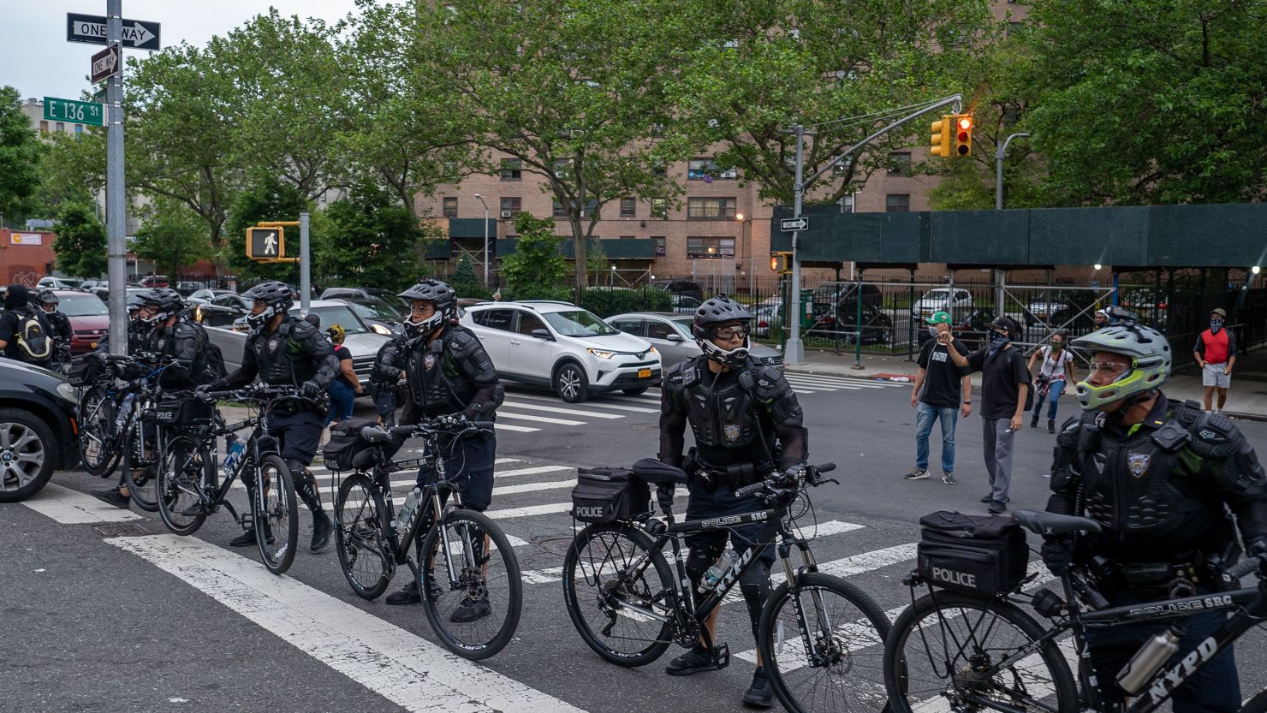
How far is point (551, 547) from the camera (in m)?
8.648
